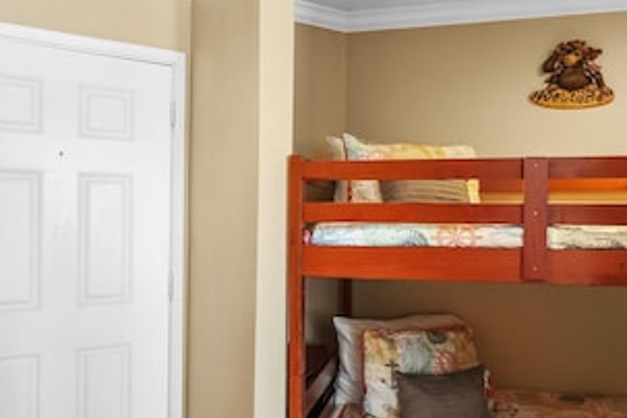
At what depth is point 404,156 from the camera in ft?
8.12

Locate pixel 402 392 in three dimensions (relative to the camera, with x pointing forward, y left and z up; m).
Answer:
(2.19, -0.37, -0.75)

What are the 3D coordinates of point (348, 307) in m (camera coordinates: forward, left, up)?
(2.87, -0.19, -0.53)

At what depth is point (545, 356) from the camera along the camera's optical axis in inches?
107

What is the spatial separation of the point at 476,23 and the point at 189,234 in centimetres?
188

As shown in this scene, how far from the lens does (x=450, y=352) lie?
2.41 m

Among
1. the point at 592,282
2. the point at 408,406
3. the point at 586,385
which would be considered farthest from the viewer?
the point at 586,385

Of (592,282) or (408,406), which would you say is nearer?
(592,282)

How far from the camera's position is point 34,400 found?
2.16 m

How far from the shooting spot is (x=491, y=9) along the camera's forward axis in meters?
2.82

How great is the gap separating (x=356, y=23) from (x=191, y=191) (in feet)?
4.48

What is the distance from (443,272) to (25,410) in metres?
1.74

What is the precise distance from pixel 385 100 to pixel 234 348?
1.64m

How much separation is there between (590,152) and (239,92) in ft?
6.10

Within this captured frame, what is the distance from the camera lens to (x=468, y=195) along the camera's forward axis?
248 centimetres

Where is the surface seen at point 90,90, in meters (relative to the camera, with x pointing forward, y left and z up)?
(2.26, 0.94, 0.50)

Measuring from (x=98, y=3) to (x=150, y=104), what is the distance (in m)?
0.46

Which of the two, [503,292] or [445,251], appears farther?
[503,292]

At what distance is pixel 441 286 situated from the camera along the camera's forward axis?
2.81 m

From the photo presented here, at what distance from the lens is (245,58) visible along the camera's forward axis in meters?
1.96

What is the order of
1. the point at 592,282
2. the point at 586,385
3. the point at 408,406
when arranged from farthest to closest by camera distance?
the point at 586,385
the point at 408,406
the point at 592,282

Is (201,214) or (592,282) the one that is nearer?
(592,282)

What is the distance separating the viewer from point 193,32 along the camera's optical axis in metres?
2.45
